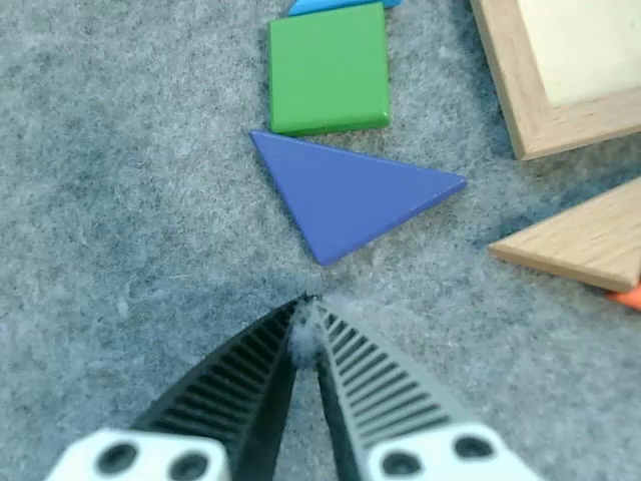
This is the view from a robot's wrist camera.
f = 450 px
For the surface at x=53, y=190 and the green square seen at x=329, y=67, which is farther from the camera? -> Checking the surface at x=53, y=190 against the green square seen at x=329, y=67, the farther from the camera turns out to be the surface at x=53, y=190.
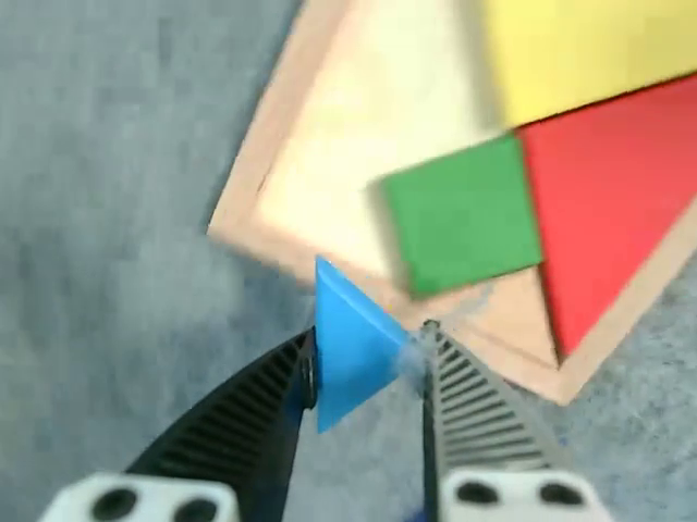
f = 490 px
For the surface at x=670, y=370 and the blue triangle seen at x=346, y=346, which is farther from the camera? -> Checking the surface at x=670, y=370 against the blue triangle seen at x=346, y=346, the farther from the camera turns out to be the surface at x=670, y=370.
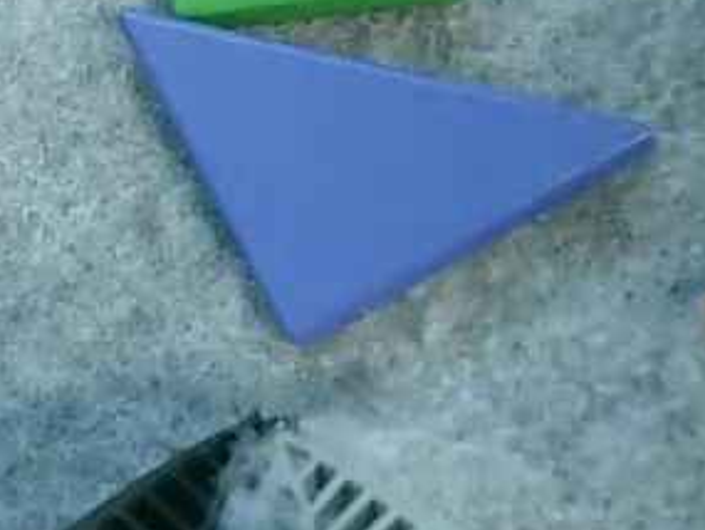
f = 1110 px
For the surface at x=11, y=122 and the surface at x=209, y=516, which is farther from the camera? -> Checking the surface at x=11, y=122 against the surface at x=209, y=516, the farther from the camera turns out to be the surface at x=11, y=122.
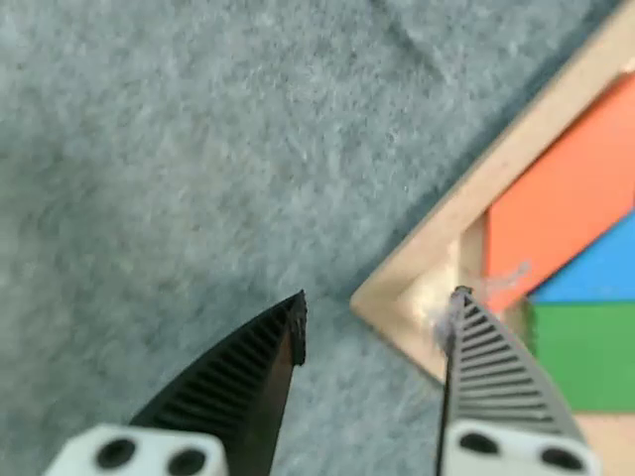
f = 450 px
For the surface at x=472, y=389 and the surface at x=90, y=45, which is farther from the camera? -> Checking the surface at x=472, y=389 against the surface at x=90, y=45, the farther from the camera turns out to be the surface at x=90, y=45.
